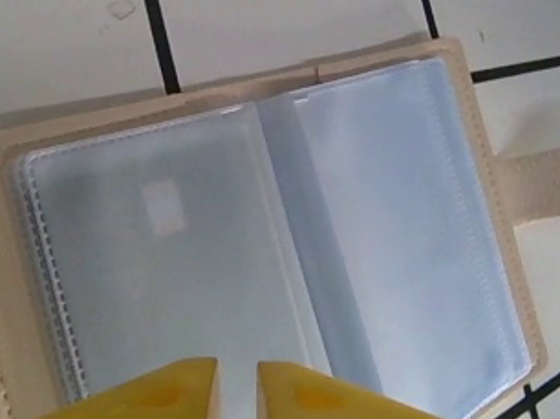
Looking through the camera, the point at 348,244 is about 17.9 centimeters away.
The camera sees the point at 390,57 at a depth of 20.7 centimeters.
The camera sees the point at 531,390 at a depth of 23.3 centimeters.
The actual distance between the point at 390,57 and the point at 524,273 is close to 7.8 centimeters.
In the comparison between the point at 94,156 and the point at 524,273, the closer to the camera is the point at 94,156.
The camera is separated from the point at 496,383 by 21.0 centimeters.
The distance separating the point at 96,180 and the point at 348,244 is roughly 6.6 centimeters.
